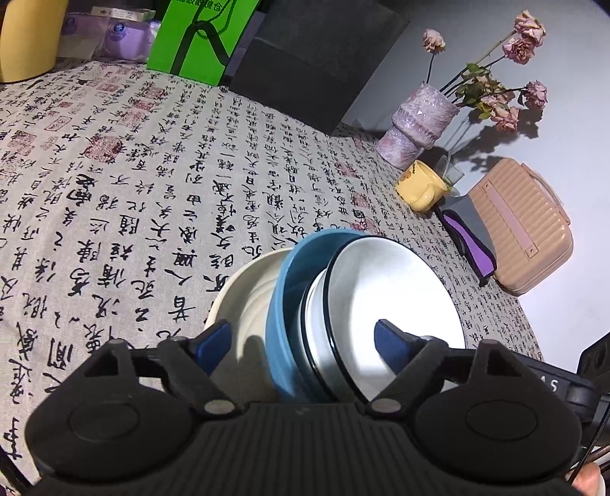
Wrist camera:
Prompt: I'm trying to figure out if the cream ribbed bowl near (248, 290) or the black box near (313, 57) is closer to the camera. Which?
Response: cream ribbed bowl

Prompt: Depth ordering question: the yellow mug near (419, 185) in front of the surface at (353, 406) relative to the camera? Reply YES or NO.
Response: NO

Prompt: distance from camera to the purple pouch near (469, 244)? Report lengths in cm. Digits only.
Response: 54.8

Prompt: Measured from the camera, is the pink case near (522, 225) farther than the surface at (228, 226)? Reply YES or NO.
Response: YES

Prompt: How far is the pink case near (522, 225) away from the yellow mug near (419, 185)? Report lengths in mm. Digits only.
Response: 297

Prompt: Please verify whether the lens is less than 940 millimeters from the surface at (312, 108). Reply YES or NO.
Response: YES

